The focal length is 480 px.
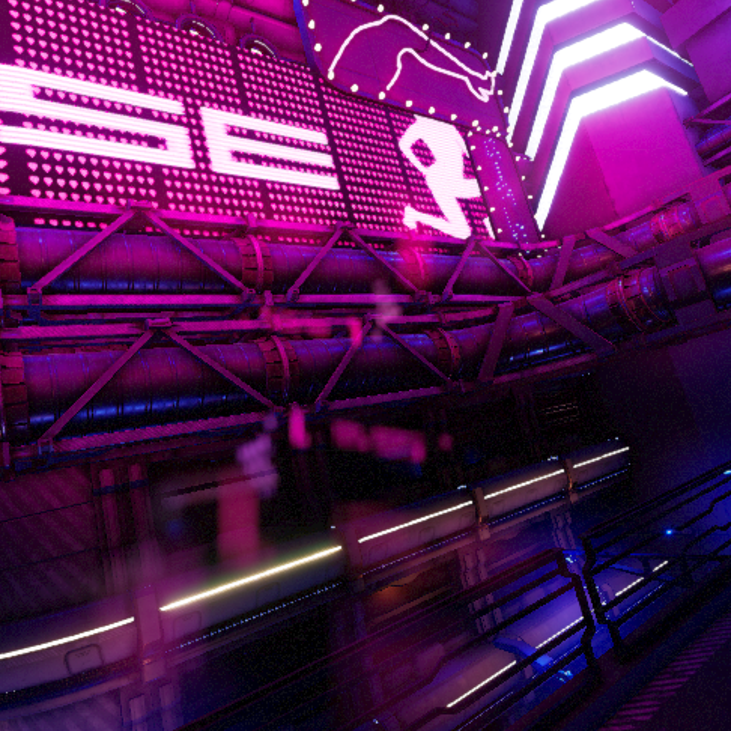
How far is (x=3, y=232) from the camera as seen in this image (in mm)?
8060

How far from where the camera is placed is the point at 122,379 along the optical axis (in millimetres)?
8207

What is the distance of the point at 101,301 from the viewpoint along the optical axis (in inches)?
338

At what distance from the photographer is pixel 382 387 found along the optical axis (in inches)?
487

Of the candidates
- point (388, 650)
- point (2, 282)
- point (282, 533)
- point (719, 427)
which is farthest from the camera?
point (719, 427)

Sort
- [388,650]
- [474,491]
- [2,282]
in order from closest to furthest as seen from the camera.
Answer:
[2,282]
[388,650]
[474,491]

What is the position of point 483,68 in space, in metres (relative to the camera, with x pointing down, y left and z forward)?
(-13.35, -5.20, 22.36)

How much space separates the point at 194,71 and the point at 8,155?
5756mm

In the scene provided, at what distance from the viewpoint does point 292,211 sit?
13.7 meters

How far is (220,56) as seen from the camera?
1382cm

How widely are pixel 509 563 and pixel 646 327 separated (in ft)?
30.8

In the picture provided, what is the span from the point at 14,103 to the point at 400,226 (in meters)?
10.7

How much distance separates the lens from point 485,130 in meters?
20.6

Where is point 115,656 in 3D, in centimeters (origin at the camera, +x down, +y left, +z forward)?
(574, 496, 904)

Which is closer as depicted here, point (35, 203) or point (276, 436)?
point (35, 203)

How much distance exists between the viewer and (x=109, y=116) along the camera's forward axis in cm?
1127

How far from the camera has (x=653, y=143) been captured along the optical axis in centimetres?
2122

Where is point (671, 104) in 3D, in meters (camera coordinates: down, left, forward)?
(-10.85, -12.62, 21.27)

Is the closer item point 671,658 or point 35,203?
point 671,658

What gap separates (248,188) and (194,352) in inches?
247

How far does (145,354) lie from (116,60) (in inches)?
330

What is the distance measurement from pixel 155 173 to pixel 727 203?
53.4 feet

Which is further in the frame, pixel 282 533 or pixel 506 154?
pixel 506 154
